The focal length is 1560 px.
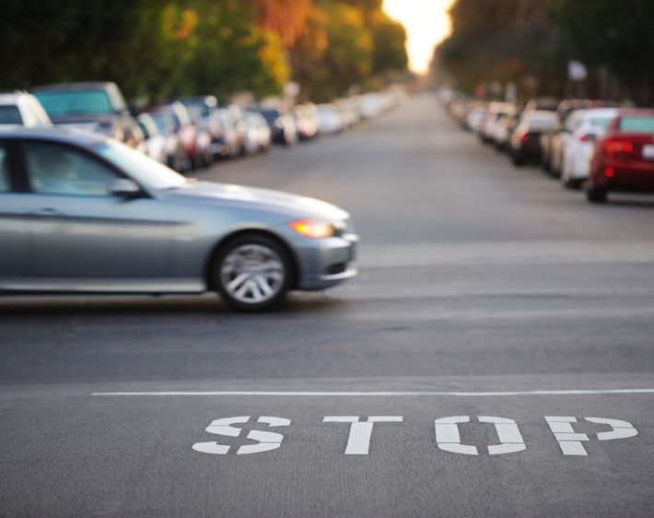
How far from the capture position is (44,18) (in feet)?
134

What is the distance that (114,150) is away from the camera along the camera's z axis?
1315 cm

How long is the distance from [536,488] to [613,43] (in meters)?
38.9

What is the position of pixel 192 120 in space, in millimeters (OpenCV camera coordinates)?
(-3795, -3926, 44219)

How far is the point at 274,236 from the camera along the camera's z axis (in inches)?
497

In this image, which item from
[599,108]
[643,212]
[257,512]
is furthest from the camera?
[599,108]

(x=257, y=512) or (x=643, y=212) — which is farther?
(x=643, y=212)

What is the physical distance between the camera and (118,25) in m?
45.2

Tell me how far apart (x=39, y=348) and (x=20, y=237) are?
1.72 metres

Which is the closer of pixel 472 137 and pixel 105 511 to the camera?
pixel 105 511

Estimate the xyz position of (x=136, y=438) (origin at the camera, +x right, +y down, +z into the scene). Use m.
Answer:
(-0.95, 0.89, 7.80)

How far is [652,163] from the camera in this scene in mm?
25250

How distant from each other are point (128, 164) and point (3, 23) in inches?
1084

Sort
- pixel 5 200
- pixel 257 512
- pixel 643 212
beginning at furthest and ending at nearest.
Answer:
pixel 643 212 → pixel 5 200 → pixel 257 512

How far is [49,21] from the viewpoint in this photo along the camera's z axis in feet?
133

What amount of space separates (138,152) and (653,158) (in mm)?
13423

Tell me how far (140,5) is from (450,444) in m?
40.3

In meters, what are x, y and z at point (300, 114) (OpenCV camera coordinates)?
(-1.21, -6.66, 72.19)

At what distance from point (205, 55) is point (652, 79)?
28229 millimetres

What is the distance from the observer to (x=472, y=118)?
79812mm

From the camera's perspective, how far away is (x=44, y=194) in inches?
497

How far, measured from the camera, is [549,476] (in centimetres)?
685

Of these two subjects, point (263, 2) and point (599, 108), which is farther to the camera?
point (263, 2)
